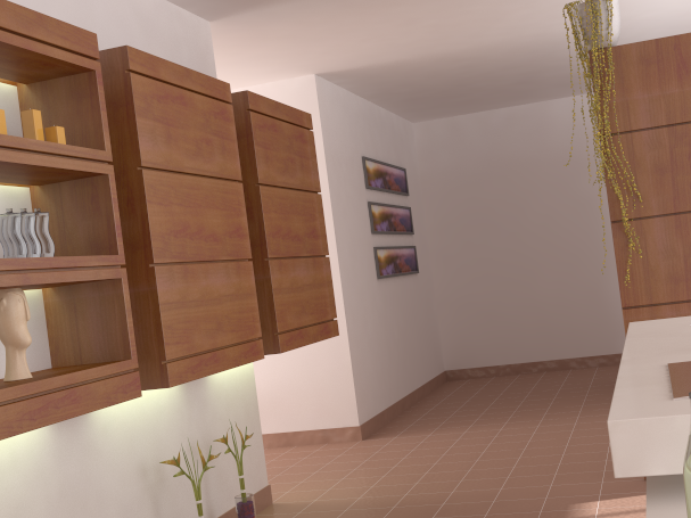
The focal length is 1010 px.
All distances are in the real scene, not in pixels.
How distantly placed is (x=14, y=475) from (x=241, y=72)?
3817 mm

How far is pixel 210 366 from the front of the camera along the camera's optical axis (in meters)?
3.83

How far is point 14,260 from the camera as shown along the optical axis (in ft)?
9.00

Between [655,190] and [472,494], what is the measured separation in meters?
1.66

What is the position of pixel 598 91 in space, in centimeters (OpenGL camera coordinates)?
(115, 76, -459)

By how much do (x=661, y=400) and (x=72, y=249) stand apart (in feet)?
6.90

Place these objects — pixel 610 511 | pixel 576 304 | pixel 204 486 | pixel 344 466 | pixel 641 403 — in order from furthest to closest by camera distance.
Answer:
pixel 576 304
pixel 344 466
pixel 204 486
pixel 610 511
pixel 641 403

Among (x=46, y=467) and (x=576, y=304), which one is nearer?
(x=46, y=467)

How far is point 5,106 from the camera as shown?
3.30 m

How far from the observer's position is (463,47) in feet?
21.6

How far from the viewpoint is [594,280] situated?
926cm

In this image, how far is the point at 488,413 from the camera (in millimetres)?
7252

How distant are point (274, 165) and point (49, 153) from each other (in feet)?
6.21

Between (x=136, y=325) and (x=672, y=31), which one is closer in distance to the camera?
(x=136, y=325)

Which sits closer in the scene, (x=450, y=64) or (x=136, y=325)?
(x=136, y=325)

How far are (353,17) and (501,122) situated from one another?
4.23 metres

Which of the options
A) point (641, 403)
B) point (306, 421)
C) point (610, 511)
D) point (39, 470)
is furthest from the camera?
point (306, 421)

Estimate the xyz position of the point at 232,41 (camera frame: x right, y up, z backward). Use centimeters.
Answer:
(-63, 122, -568)

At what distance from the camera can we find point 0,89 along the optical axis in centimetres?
329

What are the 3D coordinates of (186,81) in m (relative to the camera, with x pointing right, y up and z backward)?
(-0.62, 0.69, -3.95)

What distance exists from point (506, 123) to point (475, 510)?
18.4 ft

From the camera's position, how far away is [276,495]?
5358 mm

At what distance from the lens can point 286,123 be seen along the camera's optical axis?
5.02 meters
